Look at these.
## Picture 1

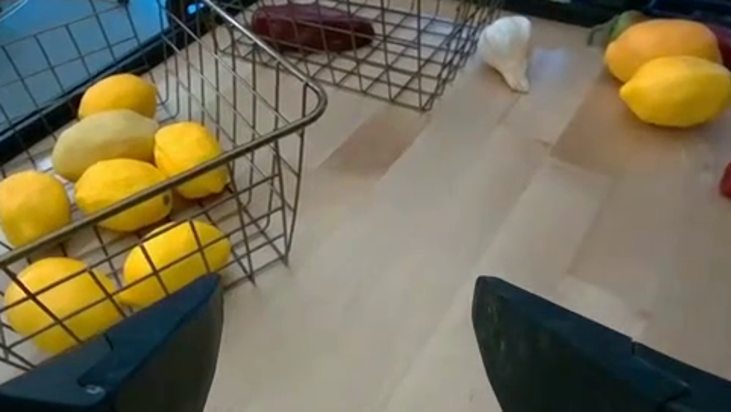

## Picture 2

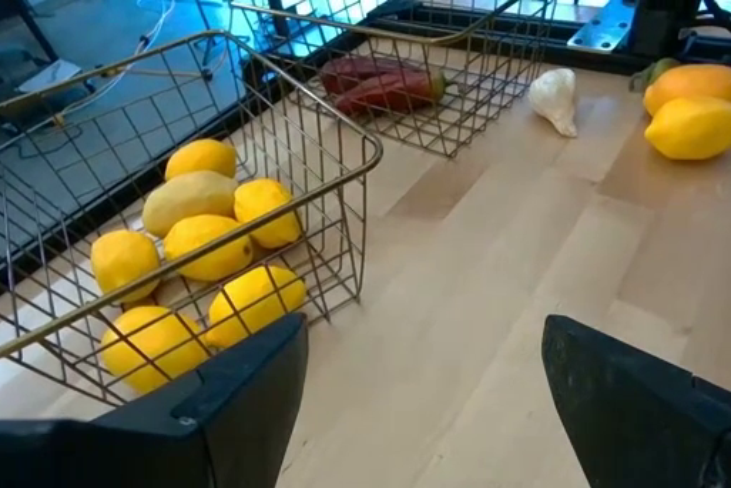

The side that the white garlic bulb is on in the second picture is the right.
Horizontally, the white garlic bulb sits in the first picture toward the right.
